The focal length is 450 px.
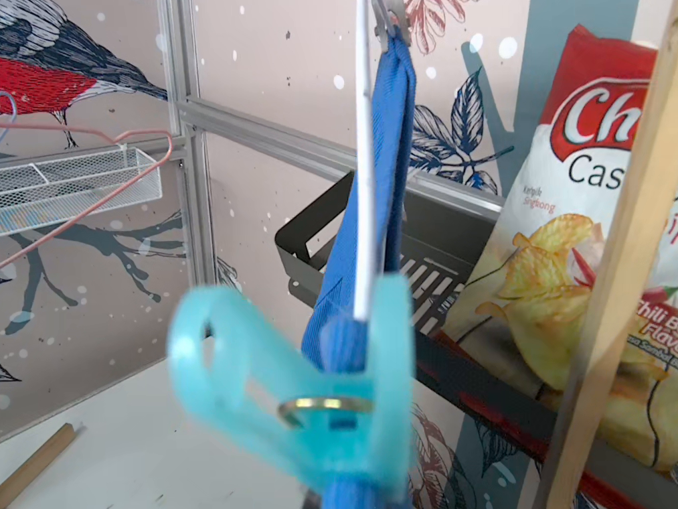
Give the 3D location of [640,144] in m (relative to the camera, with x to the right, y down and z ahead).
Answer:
(0.115, -0.040, 0.170)

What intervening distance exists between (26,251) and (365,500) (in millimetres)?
766

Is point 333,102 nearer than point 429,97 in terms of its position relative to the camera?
No

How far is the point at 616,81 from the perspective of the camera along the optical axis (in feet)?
0.98

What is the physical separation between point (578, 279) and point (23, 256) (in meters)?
0.73

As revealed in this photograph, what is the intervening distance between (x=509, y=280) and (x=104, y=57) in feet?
2.09

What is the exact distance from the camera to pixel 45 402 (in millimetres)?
771

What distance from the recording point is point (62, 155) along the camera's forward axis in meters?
0.63

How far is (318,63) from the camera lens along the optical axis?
1.813ft

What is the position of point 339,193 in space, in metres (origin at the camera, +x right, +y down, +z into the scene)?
(0.001, -0.061, 0.470)

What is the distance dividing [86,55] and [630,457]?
2.448ft

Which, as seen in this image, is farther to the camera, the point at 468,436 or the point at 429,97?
the point at 468,436

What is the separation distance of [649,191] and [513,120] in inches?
10.67

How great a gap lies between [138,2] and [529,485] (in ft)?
2.63

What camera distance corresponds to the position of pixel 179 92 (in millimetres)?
727

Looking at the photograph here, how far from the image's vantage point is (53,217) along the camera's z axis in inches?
23.42

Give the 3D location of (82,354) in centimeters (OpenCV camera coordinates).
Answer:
(-44.3, 15.9, 78.9)

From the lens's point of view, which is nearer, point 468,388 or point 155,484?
point 468,388

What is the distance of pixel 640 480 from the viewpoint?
0.783ft

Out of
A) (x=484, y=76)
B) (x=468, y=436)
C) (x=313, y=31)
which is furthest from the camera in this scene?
(x=468, y=436)

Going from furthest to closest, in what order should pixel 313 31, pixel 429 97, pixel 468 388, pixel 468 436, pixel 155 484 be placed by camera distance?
1. pixel 155 484
2. pixel 468 436
3. pixel 313 31
4. pixel 429 97
5. pixel 468 388

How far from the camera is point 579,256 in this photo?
29.6 cm

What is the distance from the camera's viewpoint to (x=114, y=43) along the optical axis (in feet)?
2.15
